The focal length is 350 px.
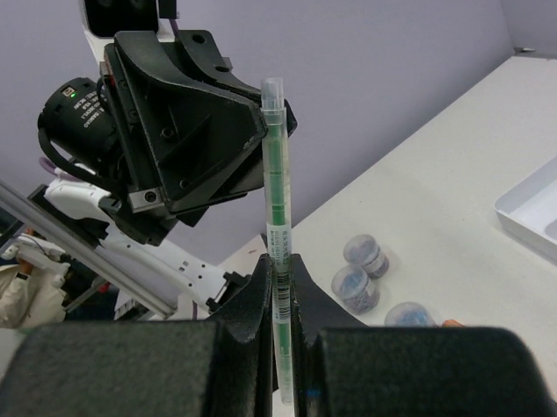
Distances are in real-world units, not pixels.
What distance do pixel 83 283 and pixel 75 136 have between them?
1368mm

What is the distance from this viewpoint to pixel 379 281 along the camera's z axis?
551 mm

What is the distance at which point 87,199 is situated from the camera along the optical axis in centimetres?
42.5

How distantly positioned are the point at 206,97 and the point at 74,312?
1.64 metres

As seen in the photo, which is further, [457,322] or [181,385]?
[457,322]

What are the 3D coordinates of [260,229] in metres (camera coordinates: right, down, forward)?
(-0.044, 0.052, 0.846)

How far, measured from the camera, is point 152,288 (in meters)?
0.83

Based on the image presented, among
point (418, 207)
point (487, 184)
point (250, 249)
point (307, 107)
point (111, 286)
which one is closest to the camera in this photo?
point (487, 184)

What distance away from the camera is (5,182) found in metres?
0.66

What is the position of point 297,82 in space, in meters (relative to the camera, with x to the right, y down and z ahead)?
(0.039, -0.256, 0.707)

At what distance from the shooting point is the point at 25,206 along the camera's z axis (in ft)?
2.22

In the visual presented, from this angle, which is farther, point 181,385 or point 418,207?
point 418,207

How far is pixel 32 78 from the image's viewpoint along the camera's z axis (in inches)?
23.76

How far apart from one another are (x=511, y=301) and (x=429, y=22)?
586 millimetres

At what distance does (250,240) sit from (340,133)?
33.1 centimetres

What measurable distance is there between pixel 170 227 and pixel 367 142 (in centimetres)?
59.3

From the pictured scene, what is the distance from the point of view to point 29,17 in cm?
56.8

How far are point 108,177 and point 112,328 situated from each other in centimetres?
26.1

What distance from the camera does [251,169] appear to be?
17.0cm

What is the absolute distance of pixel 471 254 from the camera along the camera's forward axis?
0.49m

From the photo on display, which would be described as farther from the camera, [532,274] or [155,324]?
[532,274]

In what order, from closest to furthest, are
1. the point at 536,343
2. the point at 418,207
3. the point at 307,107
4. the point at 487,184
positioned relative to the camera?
1. the point at 536,343
2. the point at 487,184
3. the point at 418,207
4. the point at 307,107

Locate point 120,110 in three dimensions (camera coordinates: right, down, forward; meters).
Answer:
(-0.087, -0.054, 0.193)
